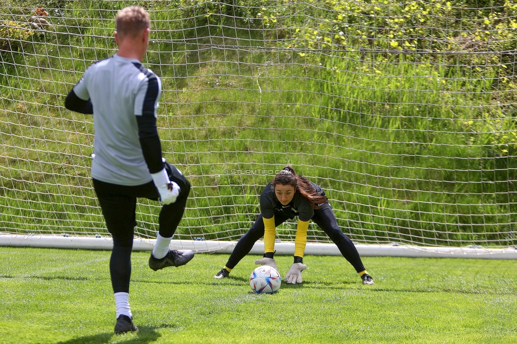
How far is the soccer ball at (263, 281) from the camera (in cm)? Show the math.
Opposite edges: (249, 279), (281, 279)
Real span ≈ 28.2 cm
Span in the image = 281 - 249 = 32 px
Focal length ≈ 1070 px
Distance from the camera = focal length × real span / span in the image = 1070 × 28.2 / 32 = 942.9 cm
